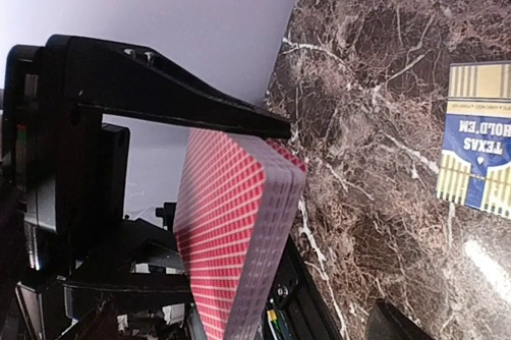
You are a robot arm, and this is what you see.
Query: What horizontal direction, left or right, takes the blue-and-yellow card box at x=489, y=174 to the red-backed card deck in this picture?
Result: Left.
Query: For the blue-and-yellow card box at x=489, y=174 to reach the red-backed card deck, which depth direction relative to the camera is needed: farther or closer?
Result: Closer.
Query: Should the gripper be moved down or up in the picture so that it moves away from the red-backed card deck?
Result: Down.
